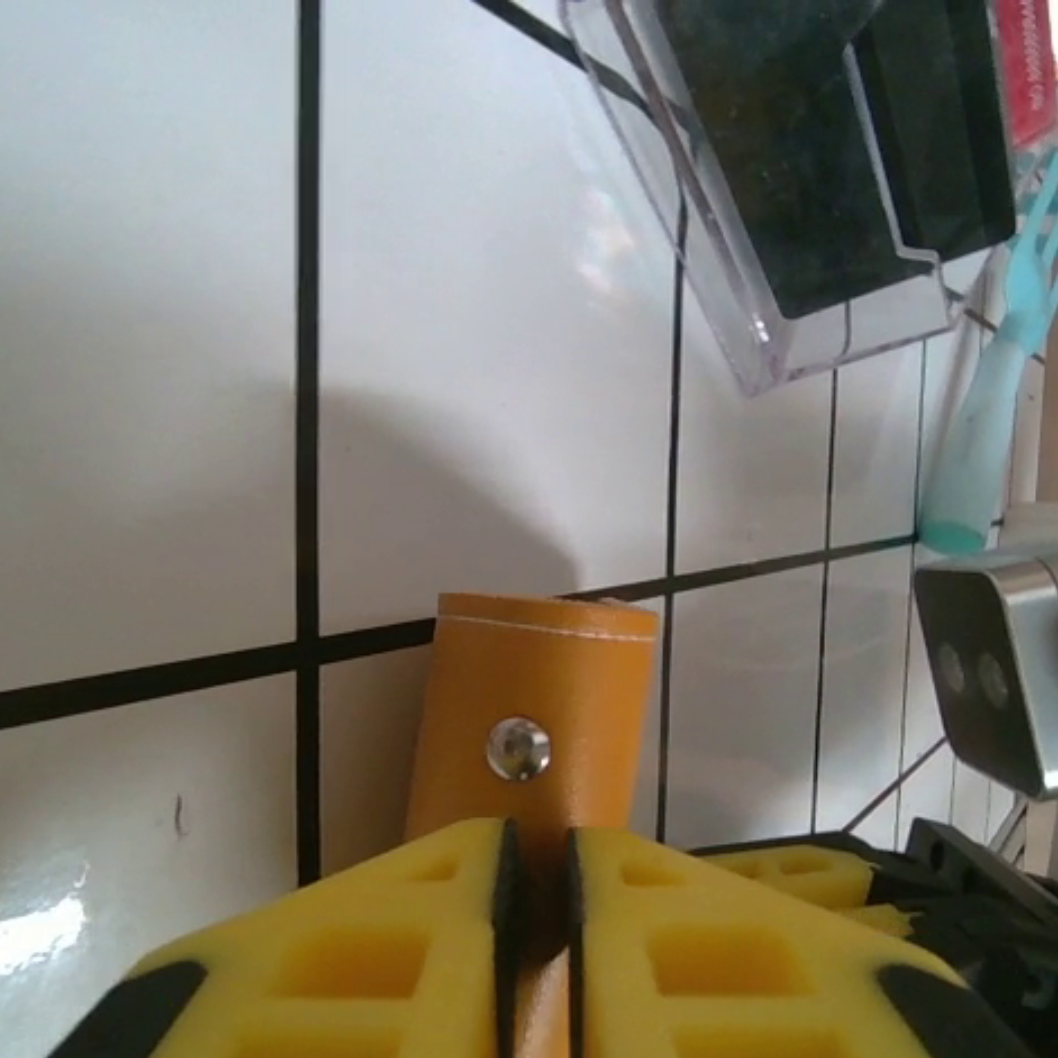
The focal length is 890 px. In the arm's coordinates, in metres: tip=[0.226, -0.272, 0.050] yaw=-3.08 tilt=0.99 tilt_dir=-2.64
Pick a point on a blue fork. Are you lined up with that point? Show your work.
Blue fork: at (969, 477)
Spot straight below the gripper: (282, 780)
Gap right in the picture ~ 0.319 m
Gap up in the picture ~ 0.034 m
Picture right, in the arm's axes = (cos(yaw), sin(yaw)) = (cos(-3.08), sin(-3.08)) = (-0.998, -0.062)
Picture up, in the arm's axes = (-sin(yaw), cos(yaw)) = (0.062, -0.998)
Move = gap right * picture right + gap up * picture up = 0.319 * (-0.998, -0.062) + 0.034 * (0.062, -0.998) = (-0.316, -0.054) m
Goal = tip + move = (0.226, -0.272) + (-0.316, -0.054) = (-0.090, -0.326) m
Length of the move = sqrt((-0.316)**2 + (-0.054)**2) = 0.321 m
Lined up (within 0.02 m)? 0.321 >= 0.02, so no
